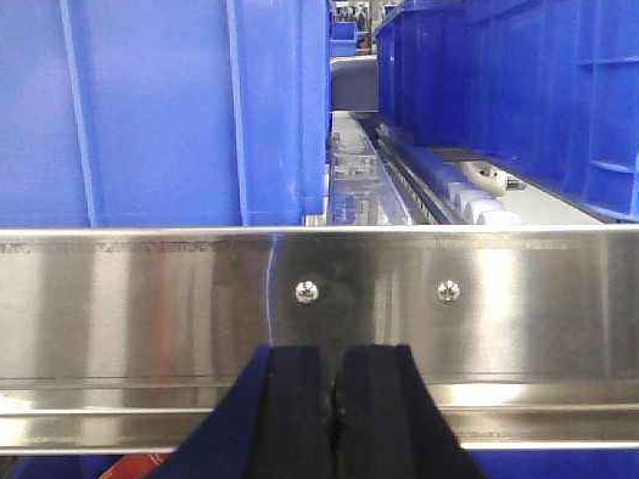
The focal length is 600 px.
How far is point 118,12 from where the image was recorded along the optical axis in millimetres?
246

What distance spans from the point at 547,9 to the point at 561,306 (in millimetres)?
242

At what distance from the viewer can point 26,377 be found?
0.852ft

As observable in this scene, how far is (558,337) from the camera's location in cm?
25.4

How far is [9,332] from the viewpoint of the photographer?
25.5 centimetres

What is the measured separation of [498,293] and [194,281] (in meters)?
0.126

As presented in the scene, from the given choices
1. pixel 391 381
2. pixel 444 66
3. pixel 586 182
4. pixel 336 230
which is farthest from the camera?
pixel 444 66

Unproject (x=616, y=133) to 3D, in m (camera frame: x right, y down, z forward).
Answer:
(0.155, -0.056, 0.314)

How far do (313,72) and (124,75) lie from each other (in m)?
0.081

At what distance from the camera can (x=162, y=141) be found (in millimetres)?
264

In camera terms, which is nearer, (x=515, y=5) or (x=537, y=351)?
(x=537, y=351)

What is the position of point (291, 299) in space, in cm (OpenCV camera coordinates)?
(-1.2, 2.6, 25.8)

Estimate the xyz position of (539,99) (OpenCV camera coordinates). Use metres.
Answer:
(0.156, -0.100, 0.423)

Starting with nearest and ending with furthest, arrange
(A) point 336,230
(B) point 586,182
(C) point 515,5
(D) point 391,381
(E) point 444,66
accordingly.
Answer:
(D) point 391,381 → (A) point 336,230 → (B) point 586,182 → (C) point 515,5 → (E) point 444,66

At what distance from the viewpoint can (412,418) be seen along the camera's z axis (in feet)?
0.294

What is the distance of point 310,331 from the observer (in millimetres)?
256

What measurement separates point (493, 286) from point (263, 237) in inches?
3.81

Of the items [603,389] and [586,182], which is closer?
[603,389]

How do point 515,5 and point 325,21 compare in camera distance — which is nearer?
point 325,21

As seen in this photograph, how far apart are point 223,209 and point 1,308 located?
100 mm

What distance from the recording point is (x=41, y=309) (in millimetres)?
253

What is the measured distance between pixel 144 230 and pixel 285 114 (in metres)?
0.079

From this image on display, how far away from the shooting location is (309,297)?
0.258 meters
